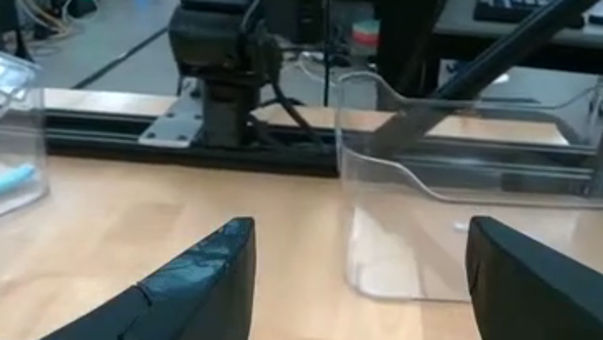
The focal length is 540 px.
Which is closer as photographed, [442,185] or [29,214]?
[29,214]

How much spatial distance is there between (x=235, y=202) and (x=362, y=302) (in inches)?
6.32

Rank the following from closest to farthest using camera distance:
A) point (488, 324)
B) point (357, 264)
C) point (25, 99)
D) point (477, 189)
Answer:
point (488, 324) < point (357, 264) < point (25, 99) < point (477, 189)

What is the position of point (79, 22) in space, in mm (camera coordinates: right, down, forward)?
(-1679, -1115, 4048)

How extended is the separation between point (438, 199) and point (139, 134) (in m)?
0.359

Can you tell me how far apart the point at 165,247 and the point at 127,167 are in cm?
14.6

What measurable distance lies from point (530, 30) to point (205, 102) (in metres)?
0.299

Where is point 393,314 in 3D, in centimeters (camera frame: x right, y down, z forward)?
(6.0, 9.3, 35.0)

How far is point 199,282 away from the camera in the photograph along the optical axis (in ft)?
0.252

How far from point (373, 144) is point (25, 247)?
30.2 centimetres

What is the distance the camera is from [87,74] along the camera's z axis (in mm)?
3086

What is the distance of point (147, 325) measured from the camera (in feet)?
0.212

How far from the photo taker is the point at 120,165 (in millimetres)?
529

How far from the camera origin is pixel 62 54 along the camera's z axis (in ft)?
11.210

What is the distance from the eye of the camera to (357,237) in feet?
1.143

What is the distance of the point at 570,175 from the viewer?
494mm

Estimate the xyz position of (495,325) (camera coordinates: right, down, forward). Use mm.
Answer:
(34, 27, 93)

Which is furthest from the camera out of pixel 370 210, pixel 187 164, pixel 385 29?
pixel 385 29

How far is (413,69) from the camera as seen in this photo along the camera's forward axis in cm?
78.8

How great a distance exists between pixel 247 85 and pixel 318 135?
0.296 feet

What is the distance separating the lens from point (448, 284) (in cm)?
35.0

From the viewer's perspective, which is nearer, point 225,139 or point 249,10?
point 249,10

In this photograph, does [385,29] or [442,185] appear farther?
[385,29]
